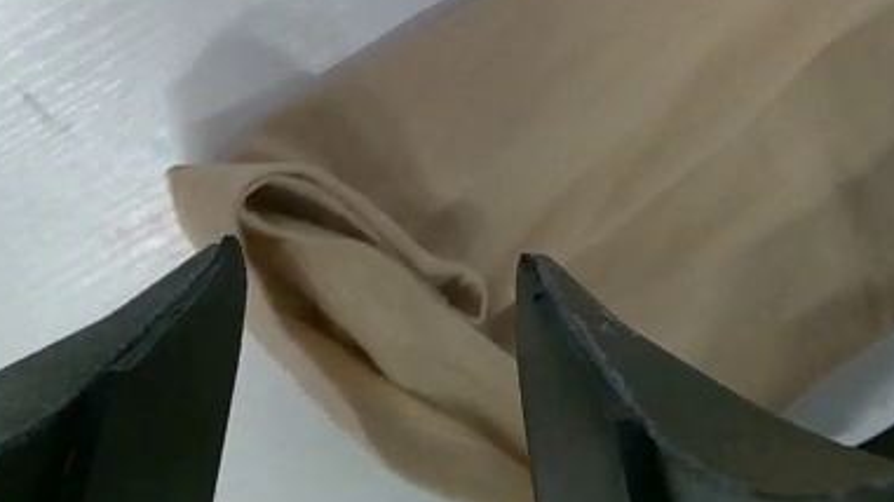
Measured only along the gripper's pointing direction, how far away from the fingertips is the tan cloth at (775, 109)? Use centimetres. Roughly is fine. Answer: Roughly 12 centimetres.
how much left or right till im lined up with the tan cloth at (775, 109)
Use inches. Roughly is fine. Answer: Approximately 5 inches right.
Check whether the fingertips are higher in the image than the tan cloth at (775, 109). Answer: No.
